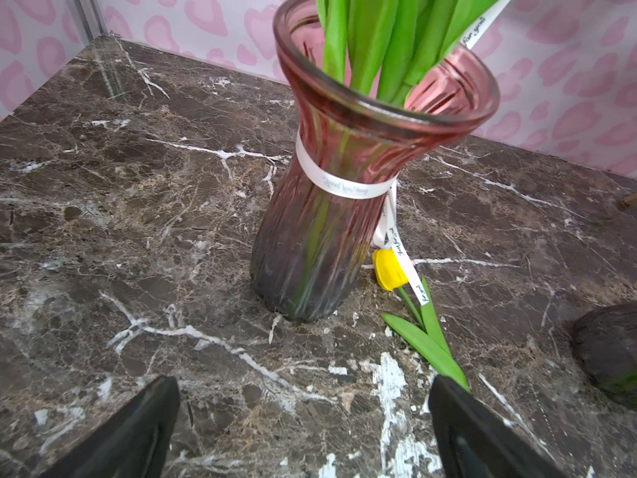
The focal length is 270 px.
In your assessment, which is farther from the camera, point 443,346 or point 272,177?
point 272,177

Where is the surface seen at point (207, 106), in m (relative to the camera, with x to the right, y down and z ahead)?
(-0.169, -0.188, 0.394)

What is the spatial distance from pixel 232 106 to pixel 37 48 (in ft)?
0.935

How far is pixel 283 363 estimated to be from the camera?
0.242 meters

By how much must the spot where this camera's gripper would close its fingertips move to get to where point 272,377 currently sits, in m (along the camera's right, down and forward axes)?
(-0.035, 0.064, 0.139)

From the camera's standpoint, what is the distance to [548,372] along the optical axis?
1.015 feet

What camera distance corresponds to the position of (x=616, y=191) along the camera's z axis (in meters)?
0.555

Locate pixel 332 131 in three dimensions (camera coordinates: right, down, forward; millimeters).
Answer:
(5, -40, 108)

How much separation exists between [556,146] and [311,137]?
2.272 ft

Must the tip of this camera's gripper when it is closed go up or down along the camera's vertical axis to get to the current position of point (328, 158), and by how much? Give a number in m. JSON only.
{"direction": "up", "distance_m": 0.086}

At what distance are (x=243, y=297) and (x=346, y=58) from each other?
0.209 m

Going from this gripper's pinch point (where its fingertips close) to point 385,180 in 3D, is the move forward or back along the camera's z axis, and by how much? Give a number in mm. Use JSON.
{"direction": "forward", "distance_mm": 45}

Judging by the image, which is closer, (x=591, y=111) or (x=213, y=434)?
(x=213, y=434)

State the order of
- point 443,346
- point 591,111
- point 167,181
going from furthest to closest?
point 591,111 → point 167,181 → point 443,346

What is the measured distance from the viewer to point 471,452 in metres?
0.082

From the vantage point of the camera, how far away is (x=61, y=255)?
0.238 m

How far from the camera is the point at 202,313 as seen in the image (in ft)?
0.805

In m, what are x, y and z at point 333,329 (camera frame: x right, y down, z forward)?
(0.014, 0.085, 0.271)

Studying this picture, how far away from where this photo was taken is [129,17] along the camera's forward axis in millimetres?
417

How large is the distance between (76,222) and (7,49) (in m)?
0.282

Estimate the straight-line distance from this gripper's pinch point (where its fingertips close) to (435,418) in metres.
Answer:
0.048

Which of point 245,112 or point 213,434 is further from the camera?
point 245,112

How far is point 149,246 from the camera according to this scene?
10.39 inches

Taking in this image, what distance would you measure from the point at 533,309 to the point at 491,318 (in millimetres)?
70

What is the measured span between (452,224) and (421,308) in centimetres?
15.9

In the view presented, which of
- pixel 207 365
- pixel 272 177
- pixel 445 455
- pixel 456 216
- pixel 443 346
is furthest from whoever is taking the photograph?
pixel 456 216

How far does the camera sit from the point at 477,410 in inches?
3.12
